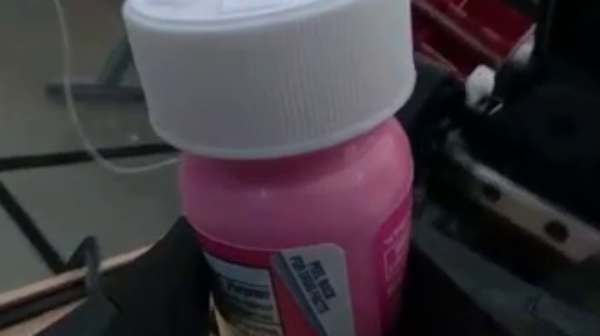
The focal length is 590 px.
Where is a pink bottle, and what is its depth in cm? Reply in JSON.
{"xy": [270, 24], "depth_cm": 6.6}
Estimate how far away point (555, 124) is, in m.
0.164
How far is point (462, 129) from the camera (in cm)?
18.1
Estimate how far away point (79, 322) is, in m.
0.066
